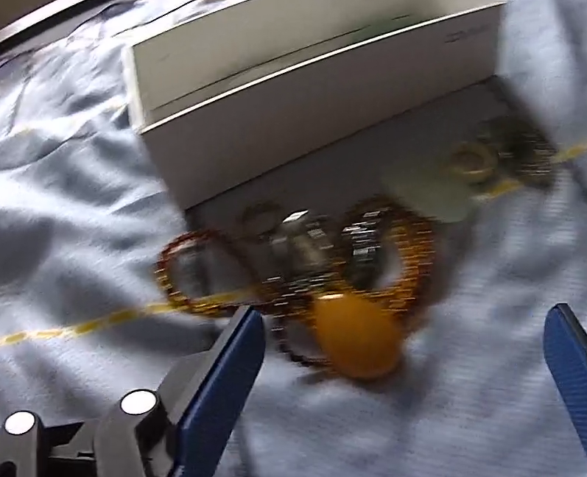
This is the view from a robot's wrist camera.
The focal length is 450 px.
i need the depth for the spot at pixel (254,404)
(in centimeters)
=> 14.4 centimeters.
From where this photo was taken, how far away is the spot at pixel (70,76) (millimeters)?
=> 311 millimeters.
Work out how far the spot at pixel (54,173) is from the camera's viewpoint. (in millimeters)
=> 234 millimeters.
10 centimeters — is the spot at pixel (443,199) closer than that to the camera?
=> No.
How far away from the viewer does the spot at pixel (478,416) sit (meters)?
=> 0.125 meters.
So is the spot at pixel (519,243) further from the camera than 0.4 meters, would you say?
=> No.
